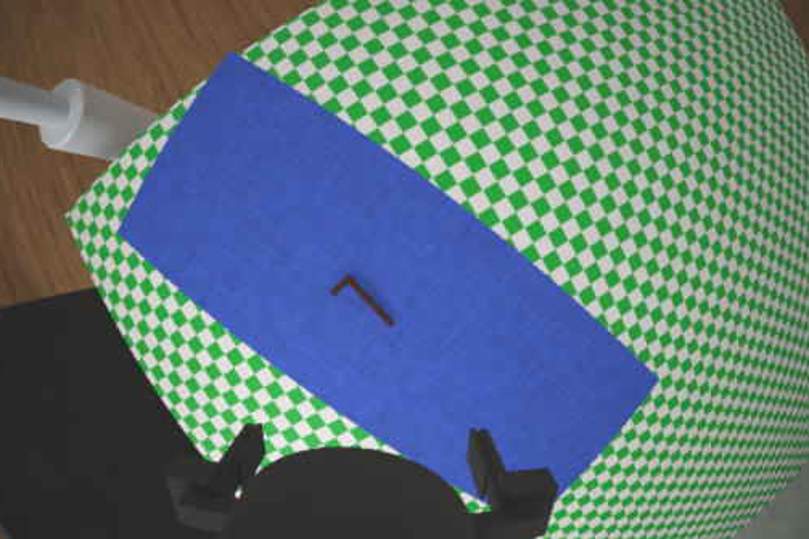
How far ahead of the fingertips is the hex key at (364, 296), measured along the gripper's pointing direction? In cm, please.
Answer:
approx. 21.8 centimeters
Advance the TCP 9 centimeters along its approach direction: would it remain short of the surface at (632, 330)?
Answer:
yes
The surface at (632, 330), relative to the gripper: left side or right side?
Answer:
right
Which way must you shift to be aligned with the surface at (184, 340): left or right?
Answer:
left
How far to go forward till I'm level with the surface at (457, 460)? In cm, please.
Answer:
approx. 21.7 centimeters
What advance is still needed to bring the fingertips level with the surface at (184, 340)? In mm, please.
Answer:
approx. 227 millimeters
